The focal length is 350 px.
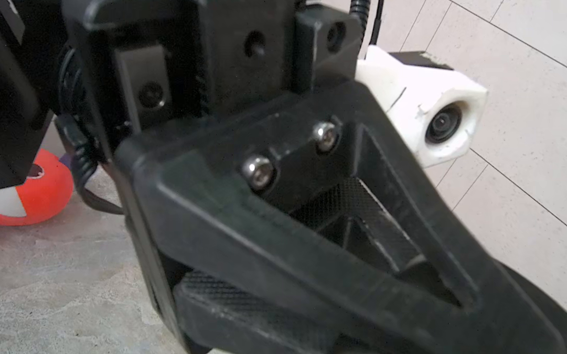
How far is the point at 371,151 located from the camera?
0.279ft

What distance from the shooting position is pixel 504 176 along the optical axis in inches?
16.75

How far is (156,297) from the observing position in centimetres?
11.4

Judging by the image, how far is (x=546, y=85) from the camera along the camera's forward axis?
1.237 ft

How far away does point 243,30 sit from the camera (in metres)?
0.08

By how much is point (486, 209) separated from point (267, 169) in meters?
0.46

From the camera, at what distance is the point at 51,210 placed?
1.724ft

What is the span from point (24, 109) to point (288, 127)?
0.284 ft

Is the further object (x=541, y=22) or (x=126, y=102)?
(x=541, y=22)

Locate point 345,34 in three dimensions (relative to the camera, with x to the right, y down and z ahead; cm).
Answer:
(1.6, -3.4, 8.9)

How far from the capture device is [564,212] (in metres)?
0.38

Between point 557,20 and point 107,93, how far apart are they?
46.4 centimetres

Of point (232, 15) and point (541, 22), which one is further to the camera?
point (541, 22)

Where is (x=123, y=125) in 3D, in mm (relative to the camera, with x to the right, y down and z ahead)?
(-36, -11, 84)

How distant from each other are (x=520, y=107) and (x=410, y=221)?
16.66 inches

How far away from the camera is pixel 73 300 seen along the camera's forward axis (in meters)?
0.49

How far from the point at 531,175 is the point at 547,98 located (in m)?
0.09

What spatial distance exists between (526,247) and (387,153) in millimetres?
447

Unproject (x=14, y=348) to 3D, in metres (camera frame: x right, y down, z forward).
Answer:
(-0.301, 0.180, 0.432)

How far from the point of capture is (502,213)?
0.43 meters
